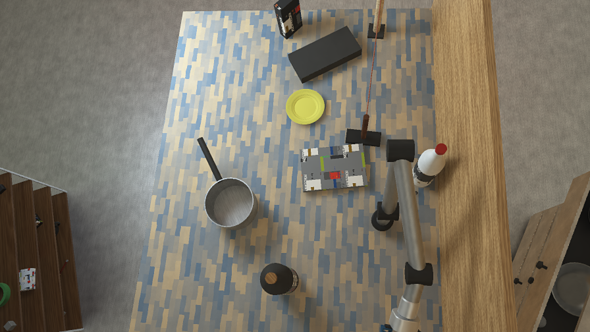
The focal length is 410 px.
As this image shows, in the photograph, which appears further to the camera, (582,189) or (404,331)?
(582,189)

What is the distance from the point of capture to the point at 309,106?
1.542 m

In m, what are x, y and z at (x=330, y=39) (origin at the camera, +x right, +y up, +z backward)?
(0.139, 0.491, -1.574)

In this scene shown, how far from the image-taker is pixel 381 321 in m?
1.303

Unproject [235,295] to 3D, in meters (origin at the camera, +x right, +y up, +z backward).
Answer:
(-0.202, -0.438, -1.375)

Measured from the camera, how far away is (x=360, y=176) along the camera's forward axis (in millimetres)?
1426

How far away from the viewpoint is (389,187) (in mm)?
1082

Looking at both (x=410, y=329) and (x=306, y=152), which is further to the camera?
(x=306, y=152)

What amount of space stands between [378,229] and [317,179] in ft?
0.891

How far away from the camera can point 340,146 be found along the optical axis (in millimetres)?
1466

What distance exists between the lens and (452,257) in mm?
1188

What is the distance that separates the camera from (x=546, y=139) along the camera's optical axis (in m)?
2.061

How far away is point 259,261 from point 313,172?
0.360 m

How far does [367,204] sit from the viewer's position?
141.5 cm

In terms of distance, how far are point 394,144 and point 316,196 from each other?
534 millimetres

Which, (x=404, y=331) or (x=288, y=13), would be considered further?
(x=288, y=13)

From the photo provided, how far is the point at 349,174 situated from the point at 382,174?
0.118 meters

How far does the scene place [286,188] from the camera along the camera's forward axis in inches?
57.64

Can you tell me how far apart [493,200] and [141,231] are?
179.5cm

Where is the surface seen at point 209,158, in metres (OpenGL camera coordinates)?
(-0.298, 0.026, -1.410)

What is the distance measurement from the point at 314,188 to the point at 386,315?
1.565 ft
